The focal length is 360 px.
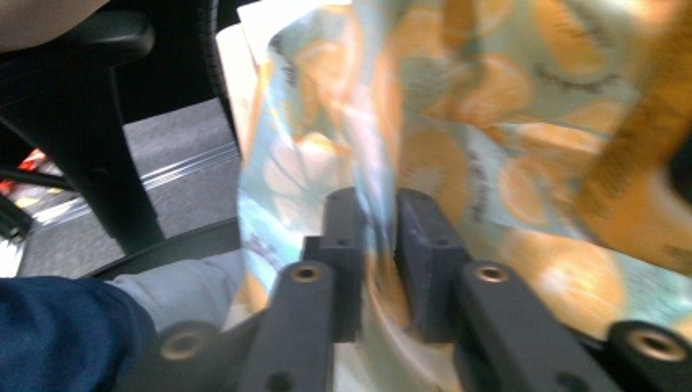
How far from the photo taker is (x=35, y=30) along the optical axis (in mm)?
271

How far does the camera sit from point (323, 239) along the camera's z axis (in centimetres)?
8.0

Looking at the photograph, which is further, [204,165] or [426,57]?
[204,165]

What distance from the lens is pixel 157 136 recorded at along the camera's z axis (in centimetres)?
158.0

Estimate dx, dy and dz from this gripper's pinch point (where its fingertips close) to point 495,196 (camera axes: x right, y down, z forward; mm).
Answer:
(58, -6, 45)

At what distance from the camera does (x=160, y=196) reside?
131.9 cm

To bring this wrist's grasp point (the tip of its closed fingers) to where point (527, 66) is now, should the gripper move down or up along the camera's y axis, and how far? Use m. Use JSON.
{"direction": "up", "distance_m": 0.058}

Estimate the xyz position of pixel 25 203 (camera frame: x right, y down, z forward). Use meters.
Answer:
(-1.293, 0.031, 1.422)

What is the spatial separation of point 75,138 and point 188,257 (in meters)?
0.173

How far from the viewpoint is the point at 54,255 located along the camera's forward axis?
1241 millimetres

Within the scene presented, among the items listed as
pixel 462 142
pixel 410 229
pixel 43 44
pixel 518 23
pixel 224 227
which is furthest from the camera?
pixel 224 227

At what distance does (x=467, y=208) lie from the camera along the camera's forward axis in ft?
0.500

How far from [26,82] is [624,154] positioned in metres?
0.423

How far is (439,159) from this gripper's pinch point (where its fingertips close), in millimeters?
55

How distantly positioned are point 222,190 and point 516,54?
1.262 metres

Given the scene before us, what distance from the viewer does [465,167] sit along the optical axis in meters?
0.155

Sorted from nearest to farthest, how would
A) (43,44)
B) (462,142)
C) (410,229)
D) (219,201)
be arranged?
(410,229)
(462,142)
(43,44)
(219,201)

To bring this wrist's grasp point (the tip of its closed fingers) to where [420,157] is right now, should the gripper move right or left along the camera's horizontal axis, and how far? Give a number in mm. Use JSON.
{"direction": "right", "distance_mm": 22}

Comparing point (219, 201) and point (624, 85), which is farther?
point (219, 201)

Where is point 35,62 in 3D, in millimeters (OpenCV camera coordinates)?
(-257, -110, 292)

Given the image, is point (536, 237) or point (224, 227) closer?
point (536, 237)

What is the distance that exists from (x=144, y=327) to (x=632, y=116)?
1.040 ft

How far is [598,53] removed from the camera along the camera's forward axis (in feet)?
0.437

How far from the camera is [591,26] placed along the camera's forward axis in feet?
0.426

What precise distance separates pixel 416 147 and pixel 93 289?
0.283 meters

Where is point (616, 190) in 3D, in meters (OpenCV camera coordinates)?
(0.110, -0.002, 0.143)

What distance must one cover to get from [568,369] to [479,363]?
0.059 ft
